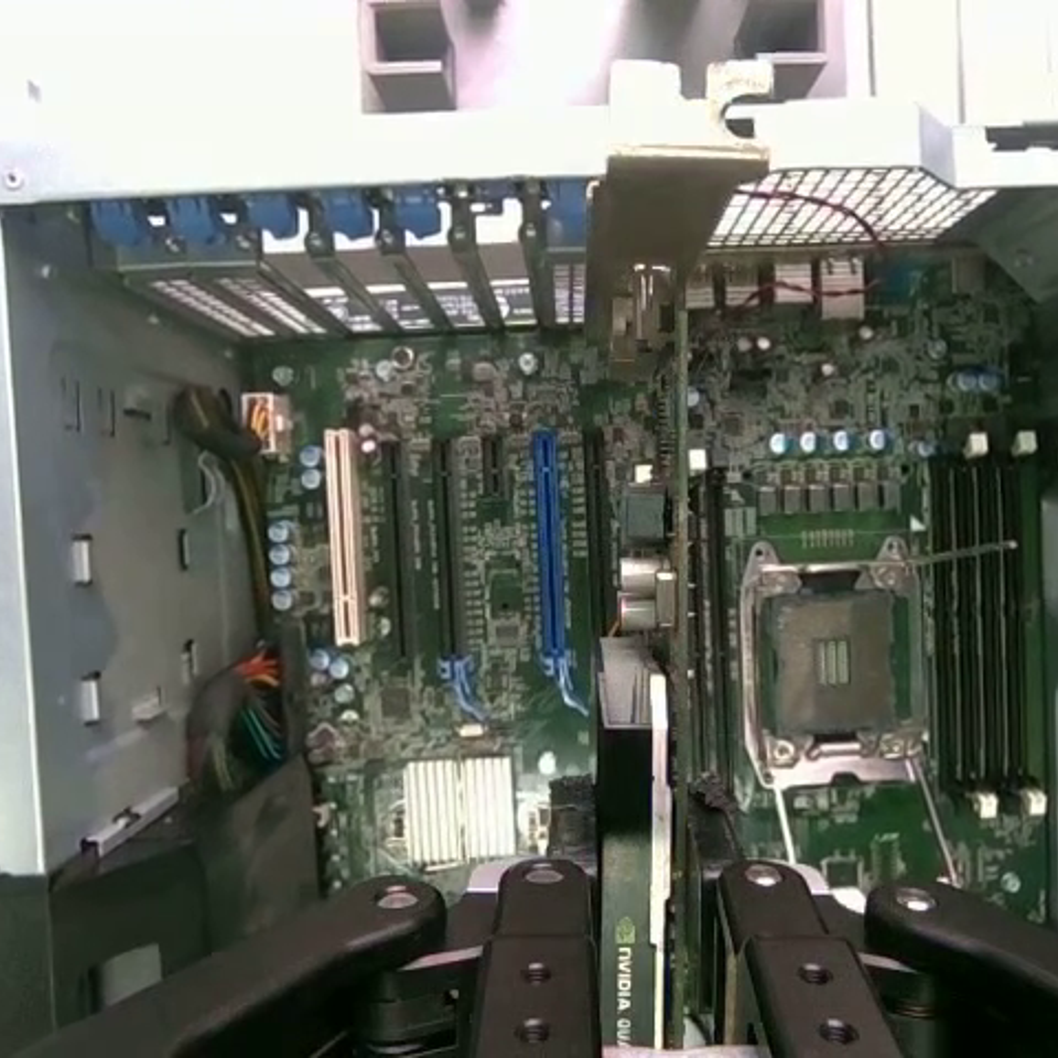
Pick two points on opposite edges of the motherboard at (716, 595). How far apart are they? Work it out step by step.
Real size ≈ 31.8 cm
Endpoints: (273, 612), (1037, 583)
Apparent size = √((1037 - 273)² + (612 - 583)²) = 765 px
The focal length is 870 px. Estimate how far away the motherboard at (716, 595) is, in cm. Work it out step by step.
Distance from the camera = focal length · real size / apparent size = 870 · 31.8 / 765 = 36.2 cm
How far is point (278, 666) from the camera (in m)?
0.334
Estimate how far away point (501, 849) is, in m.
0.359
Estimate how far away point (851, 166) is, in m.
0.209
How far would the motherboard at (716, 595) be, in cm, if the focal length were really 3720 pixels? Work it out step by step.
Distance from the camera = focal length · real size / apparent size = 3720 · 31.8 / 765 = 154.6 cm
